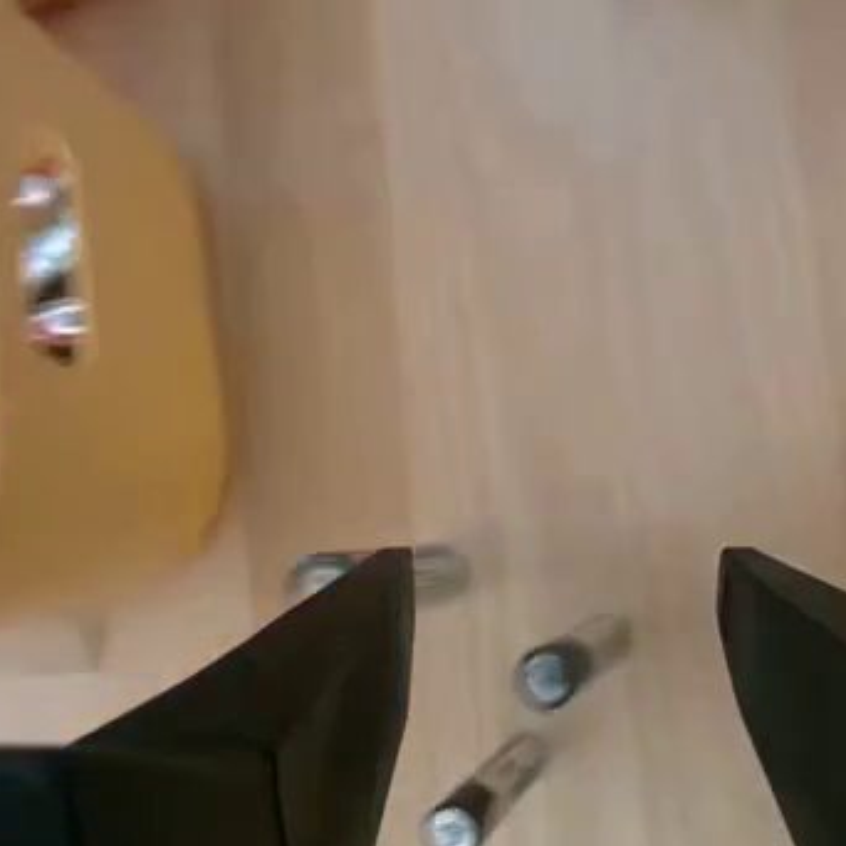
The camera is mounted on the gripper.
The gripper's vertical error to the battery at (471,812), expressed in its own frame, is 0.05 metres down.
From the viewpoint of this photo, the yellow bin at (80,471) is 0.15 metres away.
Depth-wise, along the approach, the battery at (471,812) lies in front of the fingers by 0.01 metres.
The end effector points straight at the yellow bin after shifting 0.09 metres to the left and 0.00 metres up.
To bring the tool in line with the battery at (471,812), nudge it left.
